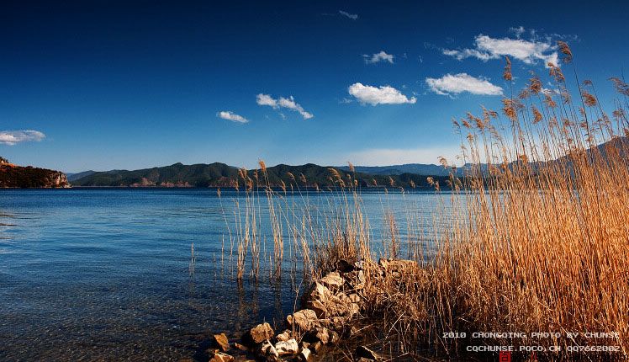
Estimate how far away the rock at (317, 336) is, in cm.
512.9
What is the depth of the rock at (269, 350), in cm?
462.1
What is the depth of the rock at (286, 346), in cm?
473.4
